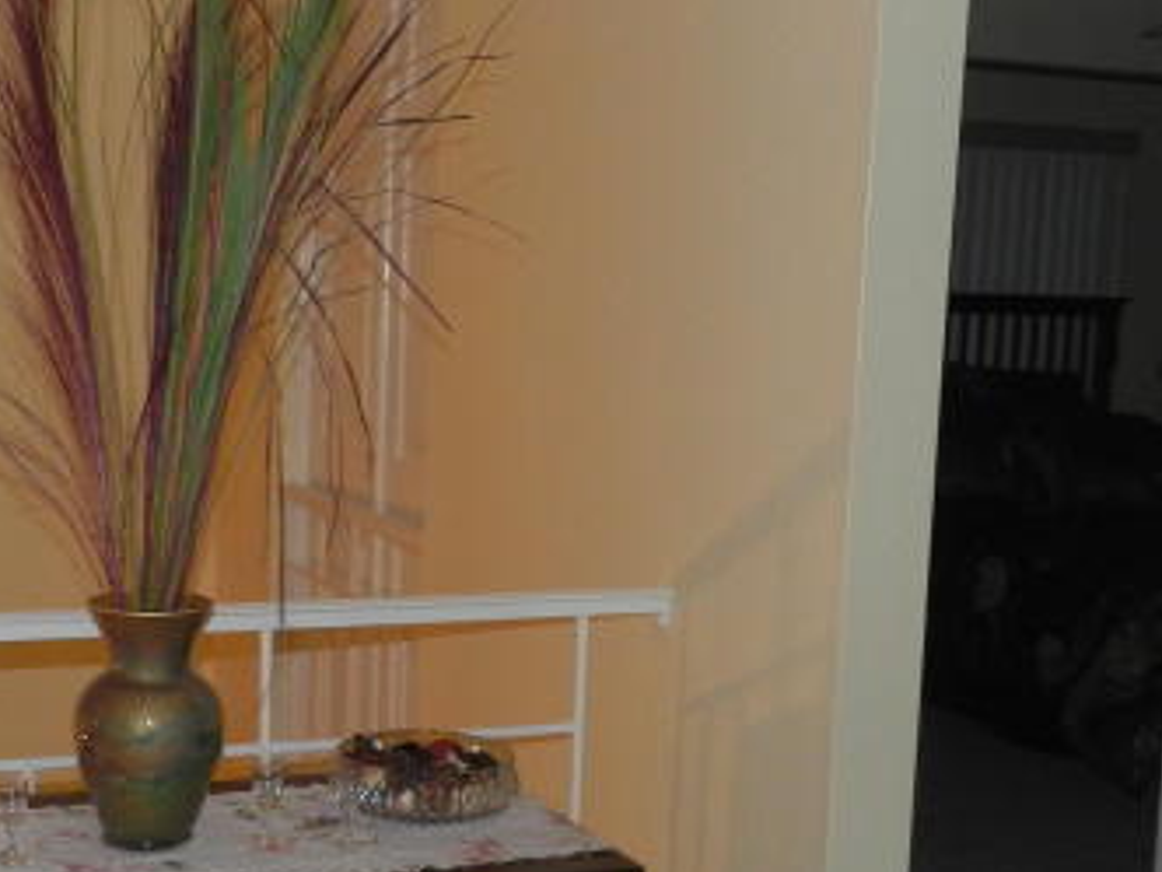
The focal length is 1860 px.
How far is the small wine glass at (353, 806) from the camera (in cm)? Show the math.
Endpoints: (340, 769), (364, 854)
Actual size ≈ 10.1 cm
Size in the image = √((364 - 340)² + (854 - 769)²) = 88 px
Distance = focal length × actual size / size in the image = 1860 × 10.1 / 88 = 213.5 cm
